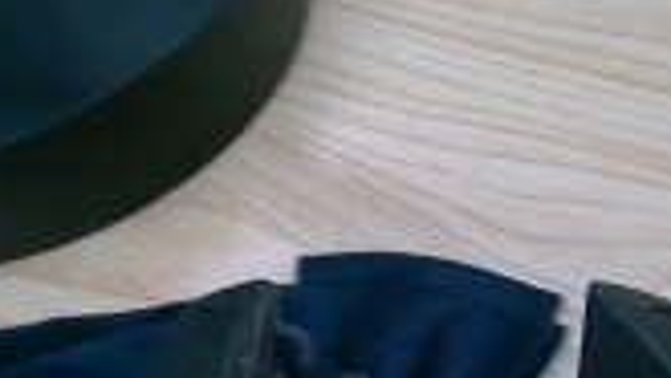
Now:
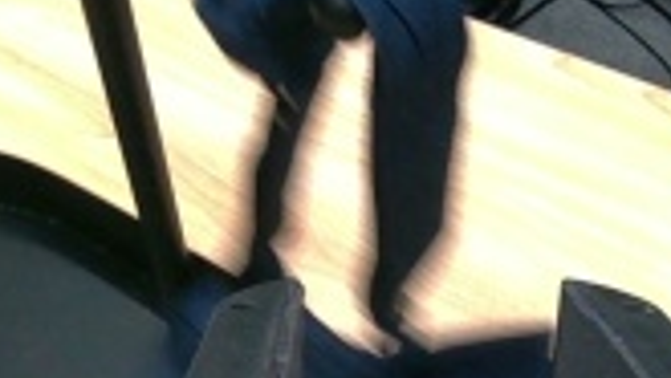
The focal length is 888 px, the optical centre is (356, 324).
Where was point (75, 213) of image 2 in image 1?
out of view
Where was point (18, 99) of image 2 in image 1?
out of view
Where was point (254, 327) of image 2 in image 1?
on the gripper
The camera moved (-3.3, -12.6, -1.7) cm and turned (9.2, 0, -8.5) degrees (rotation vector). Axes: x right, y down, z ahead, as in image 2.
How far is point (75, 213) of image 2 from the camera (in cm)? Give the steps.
Same point in image 1: out of view, so can't triangulate
Depth ~ 32.8 cm
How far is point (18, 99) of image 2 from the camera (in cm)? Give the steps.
Same point in image 1: out of view, so can't triangulate
Depth ~ 40.8 cm
